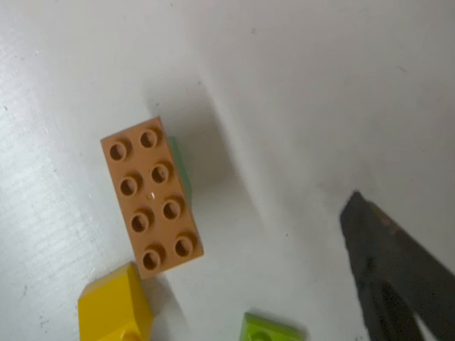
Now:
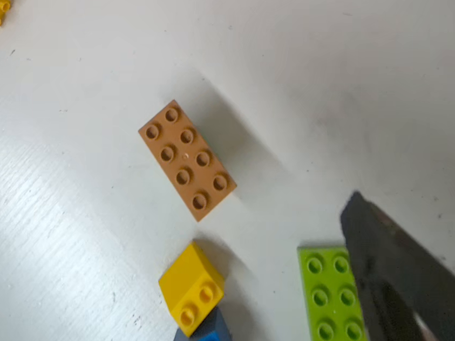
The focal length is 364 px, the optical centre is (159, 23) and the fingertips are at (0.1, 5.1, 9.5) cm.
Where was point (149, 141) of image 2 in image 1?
[111, 162]
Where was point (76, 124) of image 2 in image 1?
[30, 83]
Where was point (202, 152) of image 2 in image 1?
[173, 200]
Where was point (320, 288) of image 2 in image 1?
out of view
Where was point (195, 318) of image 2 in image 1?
out of view
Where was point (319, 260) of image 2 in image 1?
out of view
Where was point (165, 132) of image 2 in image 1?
[135, 156]
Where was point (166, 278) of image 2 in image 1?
[86, 301]
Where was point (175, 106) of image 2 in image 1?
[156, 126]
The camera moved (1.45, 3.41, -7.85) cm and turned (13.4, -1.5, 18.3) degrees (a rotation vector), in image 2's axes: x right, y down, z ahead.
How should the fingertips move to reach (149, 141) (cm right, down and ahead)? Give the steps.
Same point in image 1: (111, 162)
Lens distortion: small
Corrected for the turn = (111, 162) rotated by (-13.4, 1.5, -18.3) degrees = (182, 278)
Shift in y = 278 − 141 = 137 px
Pixels from centre = 278 − 23 = 255 px
Depth = (focal length × move down − pixels from centre × move ahead) ÷ shift = (364 × 3.41 − 255 × (-7.85)) ÷ 137 = (1241.24 − (-2001.75)) ÷ 137 = 3242.99 ÷ 137 = 23.7 cm
Right of the camera ≈ -0.6 cm
Down from the camera ≈ 7.2 cm
Offset = (right, down, depth) − fingertips = (-0.6, 7.2, 23.7) − (0.1, 5.1, 9.5) = (-0.7, 2.1, 14.2) cm
Between the fingers? no
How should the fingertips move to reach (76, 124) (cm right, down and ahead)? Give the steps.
Same point in image 1: (30, 83)
Lens distortion: small
Corrected for the turn = (30, 83) rotated by (-13.4, 1.5, -18.3) degrees = (72, 214)
Shift in y = 214 − 124 = 90 px
Pixels from centre = 214 − 23 = 191 px
Depth = (focal length × move down − pixels from centre × move ahead) ÷ shift = (364 × 3.41 − 191 × (-7.85)) ÷ 90 = (1241.24 − (-1499.35)) ÷ 90 = 2740.59 ÷ 90 = 30.5 cm
Right of the camera ≈ -7.0 cm
Down from the camera ≈ 8.0 cm
Offset = (right, down, depth) − fingertips = (-7.0, 8.0, 30.5) − (0.1, 5.1, 9.5) = (-7.1, 2.9, 21.0) cm
Between the fingers? no
